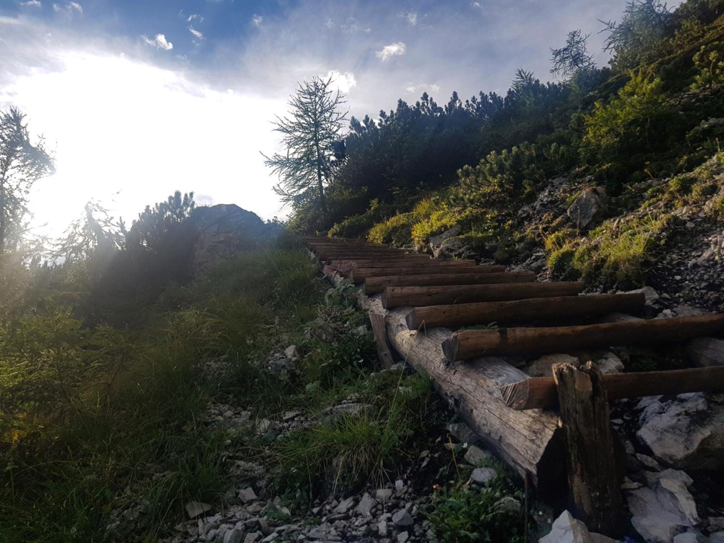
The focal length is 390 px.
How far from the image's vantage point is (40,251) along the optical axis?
8227 mm

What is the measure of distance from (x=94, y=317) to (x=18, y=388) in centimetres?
523

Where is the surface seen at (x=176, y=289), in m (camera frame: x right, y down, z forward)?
(-4.26, 0.40, 8.88)

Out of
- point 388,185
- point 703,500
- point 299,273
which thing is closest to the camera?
point 703,500

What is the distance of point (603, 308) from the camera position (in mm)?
3143

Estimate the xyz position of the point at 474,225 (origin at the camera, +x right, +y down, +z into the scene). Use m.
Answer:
(2.17, -0.89, 7.46)

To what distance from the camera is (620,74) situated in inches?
579

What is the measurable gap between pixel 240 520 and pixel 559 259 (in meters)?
4.38

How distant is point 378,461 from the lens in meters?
2.37

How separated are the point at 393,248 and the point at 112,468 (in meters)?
7.05

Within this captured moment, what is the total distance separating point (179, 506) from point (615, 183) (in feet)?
20.9

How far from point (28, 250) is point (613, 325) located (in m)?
10.3

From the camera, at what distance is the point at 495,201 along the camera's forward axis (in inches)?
314

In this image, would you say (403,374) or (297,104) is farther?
(297,104)

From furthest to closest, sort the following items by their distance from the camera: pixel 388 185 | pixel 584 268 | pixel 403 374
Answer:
pixel 388 185 → pixel 584 268 → pixel 403 374

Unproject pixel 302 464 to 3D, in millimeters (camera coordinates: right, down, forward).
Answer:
(-387, 1255, 2508)

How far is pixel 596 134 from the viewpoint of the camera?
6.12 metres

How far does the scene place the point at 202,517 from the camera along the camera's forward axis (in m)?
2.30

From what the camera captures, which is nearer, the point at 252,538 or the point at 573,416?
the point at 573,416

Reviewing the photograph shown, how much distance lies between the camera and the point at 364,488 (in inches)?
90.3

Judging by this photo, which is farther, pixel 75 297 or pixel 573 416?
pixel 75 297

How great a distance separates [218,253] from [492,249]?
8.27 metres

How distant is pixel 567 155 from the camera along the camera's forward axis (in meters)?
7.03
